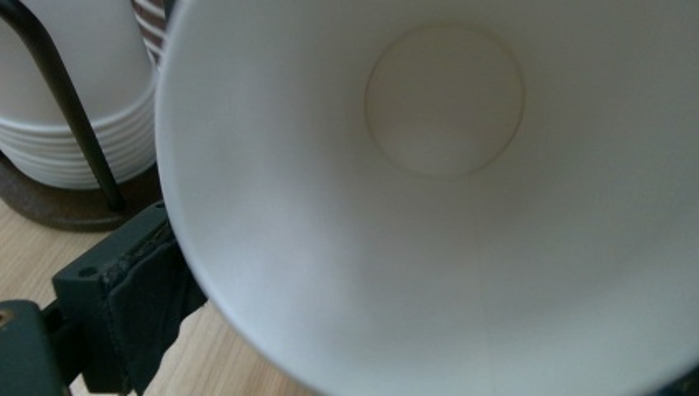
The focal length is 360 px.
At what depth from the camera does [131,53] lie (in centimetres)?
15.2

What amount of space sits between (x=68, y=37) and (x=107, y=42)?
14mm

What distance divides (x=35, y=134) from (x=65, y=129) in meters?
0.011

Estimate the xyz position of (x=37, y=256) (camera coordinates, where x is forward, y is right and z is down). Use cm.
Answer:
(17.1, -15.0, 2.8)

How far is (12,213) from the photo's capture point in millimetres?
178

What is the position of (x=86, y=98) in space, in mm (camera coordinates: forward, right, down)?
(144, -106, -40)

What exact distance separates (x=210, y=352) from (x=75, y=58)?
5.33 inches

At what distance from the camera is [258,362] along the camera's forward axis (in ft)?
0.566

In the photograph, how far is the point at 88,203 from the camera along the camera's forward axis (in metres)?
0.179

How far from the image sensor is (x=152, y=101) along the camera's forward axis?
0.174 metres

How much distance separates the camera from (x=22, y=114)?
14.0 centimetres

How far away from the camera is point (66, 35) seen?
0.125 meters

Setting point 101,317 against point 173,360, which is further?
point 173,360

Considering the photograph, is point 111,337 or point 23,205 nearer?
point 111,337

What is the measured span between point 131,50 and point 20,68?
3.9 cm

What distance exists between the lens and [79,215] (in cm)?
17.6

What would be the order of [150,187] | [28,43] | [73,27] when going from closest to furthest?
[28,43] < [73,27] < [150,187]

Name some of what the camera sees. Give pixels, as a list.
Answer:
- cup [445,207]
